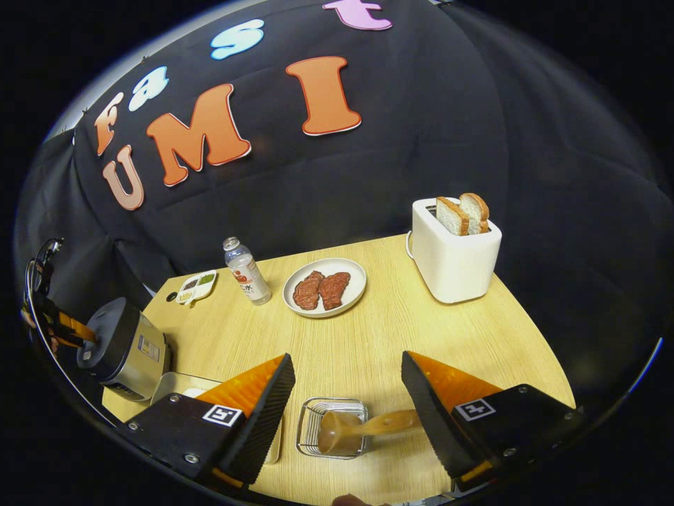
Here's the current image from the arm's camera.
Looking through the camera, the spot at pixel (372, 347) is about 37.5 cm away.
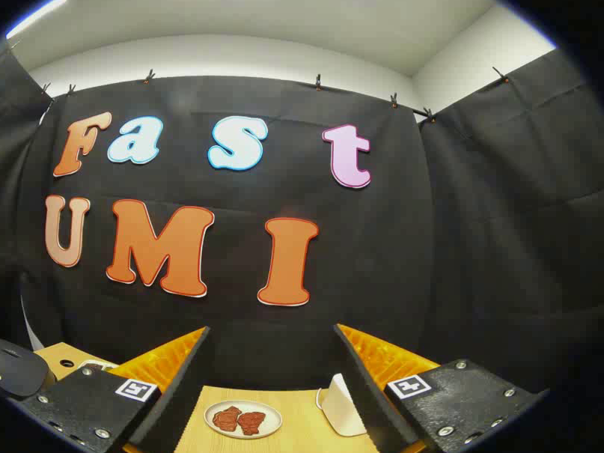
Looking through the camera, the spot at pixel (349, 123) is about 92.9 cm away.
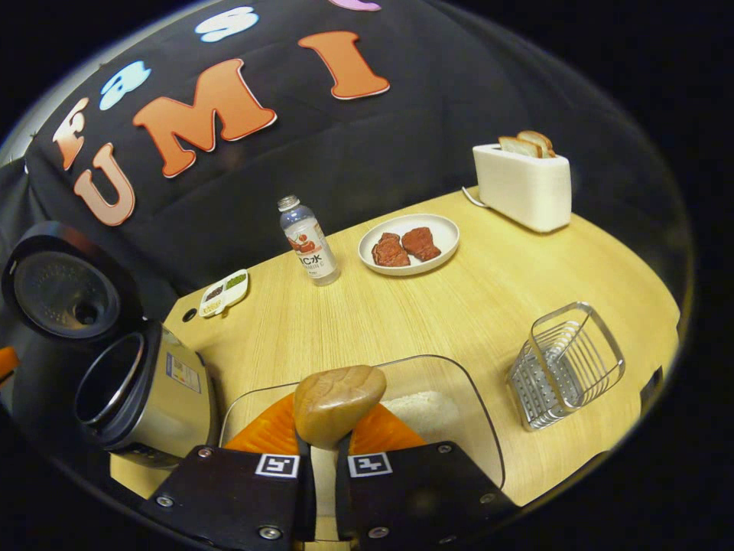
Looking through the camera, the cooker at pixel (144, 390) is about 14.9 cm away.
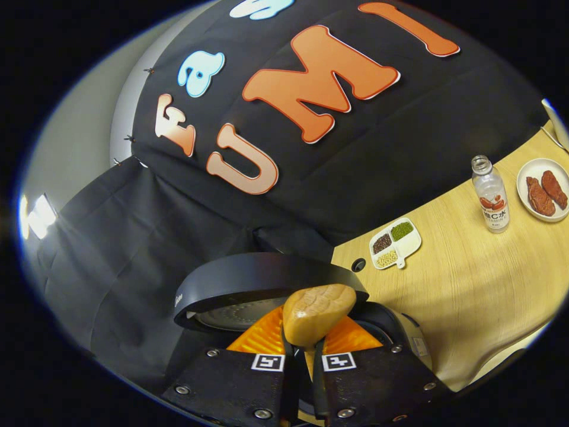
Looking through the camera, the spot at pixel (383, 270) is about 49.8 cm away.
